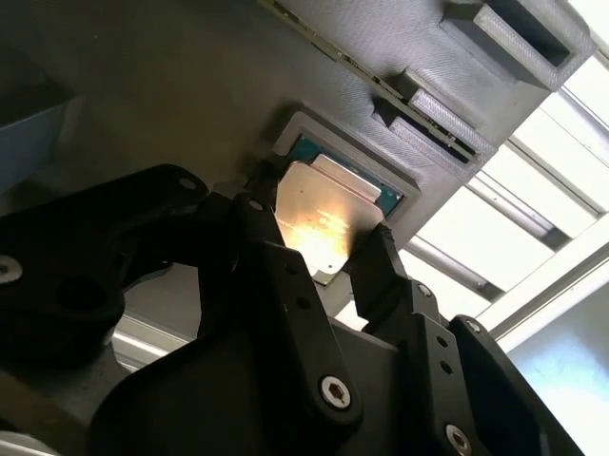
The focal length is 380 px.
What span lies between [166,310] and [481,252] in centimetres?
15.9

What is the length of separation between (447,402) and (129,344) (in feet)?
0.636

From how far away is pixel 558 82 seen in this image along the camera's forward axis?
4.37 inches

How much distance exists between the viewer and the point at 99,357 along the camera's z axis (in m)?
0.064

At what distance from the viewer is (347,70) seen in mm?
131

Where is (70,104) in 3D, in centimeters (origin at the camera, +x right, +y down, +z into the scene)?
(-8.6, -4.5, 13.7)

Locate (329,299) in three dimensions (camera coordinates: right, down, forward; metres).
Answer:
(0.012, 0.034, 0.179)

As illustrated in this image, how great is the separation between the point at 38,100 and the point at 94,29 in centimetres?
3.0

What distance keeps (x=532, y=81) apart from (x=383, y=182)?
0.057 meters

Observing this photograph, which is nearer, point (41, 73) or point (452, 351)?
point (452, 351)

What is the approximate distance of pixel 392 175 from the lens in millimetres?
142

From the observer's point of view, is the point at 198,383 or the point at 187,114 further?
the point at 187,114

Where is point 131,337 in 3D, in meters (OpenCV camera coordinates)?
(-0.097, 0.063, 0.212)

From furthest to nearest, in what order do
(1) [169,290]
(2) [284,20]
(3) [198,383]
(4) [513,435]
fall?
(1) [169,290] > (2) [284,20] > (4) [513,435] > (3) [198,383]

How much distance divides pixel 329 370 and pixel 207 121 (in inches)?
4.20

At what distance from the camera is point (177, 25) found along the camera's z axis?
124 millimetres

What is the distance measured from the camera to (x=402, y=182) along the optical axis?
0.143m

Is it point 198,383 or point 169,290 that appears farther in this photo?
point 169,290

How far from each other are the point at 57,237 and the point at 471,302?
7.45 inches

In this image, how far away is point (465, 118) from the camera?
0.456 feet

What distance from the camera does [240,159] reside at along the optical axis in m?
0.148

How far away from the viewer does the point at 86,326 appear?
0.194 feet

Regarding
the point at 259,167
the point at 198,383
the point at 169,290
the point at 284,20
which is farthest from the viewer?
the point at 169,290
